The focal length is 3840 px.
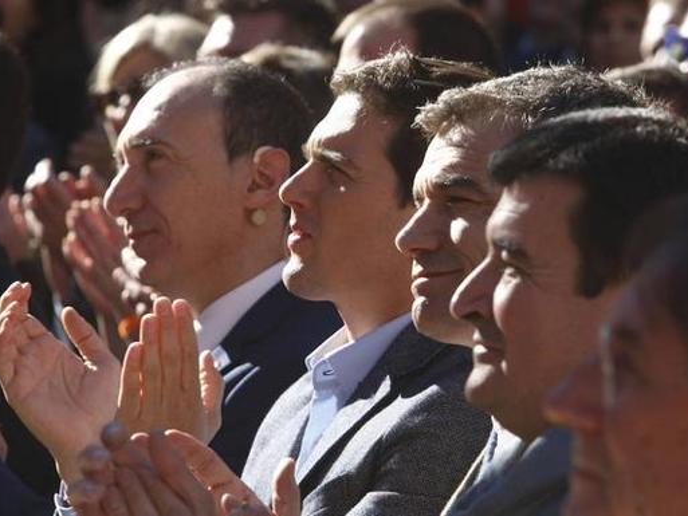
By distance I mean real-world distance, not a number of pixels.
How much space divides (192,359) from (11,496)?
1.56ft

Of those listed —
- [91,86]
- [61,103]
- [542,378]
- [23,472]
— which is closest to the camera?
[542,378]

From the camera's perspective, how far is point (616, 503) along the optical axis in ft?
13.9

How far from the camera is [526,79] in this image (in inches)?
264

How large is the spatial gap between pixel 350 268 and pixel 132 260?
217 centimetres

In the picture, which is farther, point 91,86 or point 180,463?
point 91,86

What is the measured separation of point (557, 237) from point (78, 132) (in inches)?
455

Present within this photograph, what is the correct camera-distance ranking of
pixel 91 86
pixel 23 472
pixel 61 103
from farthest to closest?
pixel 61 103, pixel 91 86, pixel 23 472

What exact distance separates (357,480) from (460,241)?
0.49 meters

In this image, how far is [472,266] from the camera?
6.86 m

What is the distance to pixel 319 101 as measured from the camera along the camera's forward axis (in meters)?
10.7

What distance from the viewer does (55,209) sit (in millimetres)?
12542

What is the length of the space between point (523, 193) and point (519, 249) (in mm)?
87

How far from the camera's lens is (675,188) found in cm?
526

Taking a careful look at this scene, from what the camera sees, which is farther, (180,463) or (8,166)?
(8,166)

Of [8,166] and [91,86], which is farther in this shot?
[91,86]

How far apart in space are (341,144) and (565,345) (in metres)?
2.70

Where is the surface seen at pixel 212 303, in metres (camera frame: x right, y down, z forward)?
(-0.32, 0.11, 9.49)

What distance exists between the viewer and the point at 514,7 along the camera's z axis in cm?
1823

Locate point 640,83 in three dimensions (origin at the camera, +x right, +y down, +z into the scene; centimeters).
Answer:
(73, -43, 946)

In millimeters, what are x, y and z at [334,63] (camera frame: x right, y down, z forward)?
(-28, -578, 11406)

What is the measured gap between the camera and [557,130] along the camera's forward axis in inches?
213

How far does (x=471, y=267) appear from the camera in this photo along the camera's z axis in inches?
270
